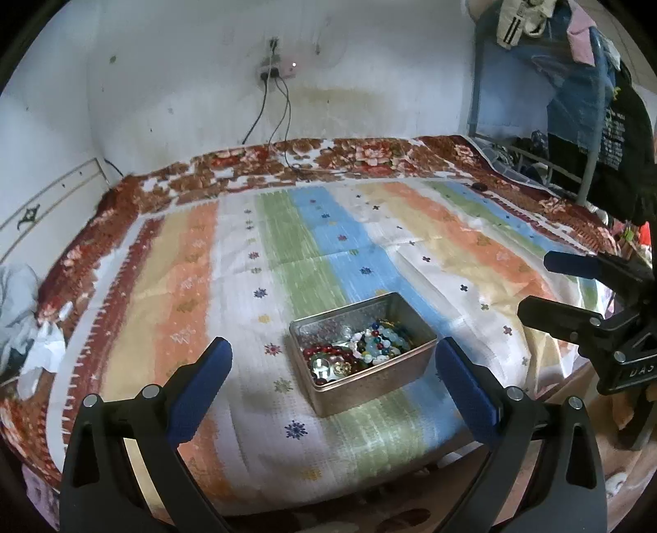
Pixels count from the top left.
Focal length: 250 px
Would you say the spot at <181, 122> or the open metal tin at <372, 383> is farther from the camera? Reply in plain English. the spot at <181, 122>
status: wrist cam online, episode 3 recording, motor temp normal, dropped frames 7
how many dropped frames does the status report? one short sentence The status reports 7 dropped frames.
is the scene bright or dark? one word Bright
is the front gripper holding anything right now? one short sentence No, there is nothing between its jaws.
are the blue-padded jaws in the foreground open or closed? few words Open, jaws apart
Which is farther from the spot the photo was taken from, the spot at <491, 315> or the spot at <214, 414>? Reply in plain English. The spot at <491, 315> is further.
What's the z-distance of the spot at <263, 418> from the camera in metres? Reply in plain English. It's 0.230 m away.
